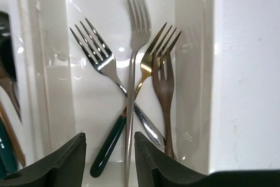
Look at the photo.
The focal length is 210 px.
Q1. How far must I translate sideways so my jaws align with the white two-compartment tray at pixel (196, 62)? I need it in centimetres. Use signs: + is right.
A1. 7.3

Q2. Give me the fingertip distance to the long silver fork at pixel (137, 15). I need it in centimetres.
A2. 14.6

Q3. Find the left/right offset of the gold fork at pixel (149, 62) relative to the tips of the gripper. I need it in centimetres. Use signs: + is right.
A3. 4.2

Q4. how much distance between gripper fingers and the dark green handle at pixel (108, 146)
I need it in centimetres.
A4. 9.2

